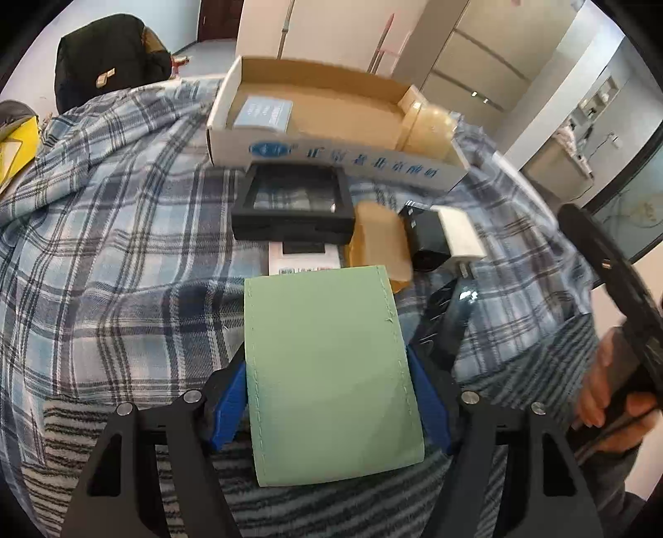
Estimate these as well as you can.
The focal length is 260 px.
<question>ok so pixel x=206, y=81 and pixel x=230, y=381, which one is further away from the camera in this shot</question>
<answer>Pixel x=206, y=81.</answer>
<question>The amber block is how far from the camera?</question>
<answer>Roughly 0.157 m.</answer>
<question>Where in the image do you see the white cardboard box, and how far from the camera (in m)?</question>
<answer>x=344, y=161, 0.190 m</answer>
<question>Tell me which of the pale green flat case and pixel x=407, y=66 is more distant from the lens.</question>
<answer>Pixel x=407, y=66.</answer>
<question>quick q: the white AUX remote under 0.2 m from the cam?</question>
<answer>Not found.</answer>
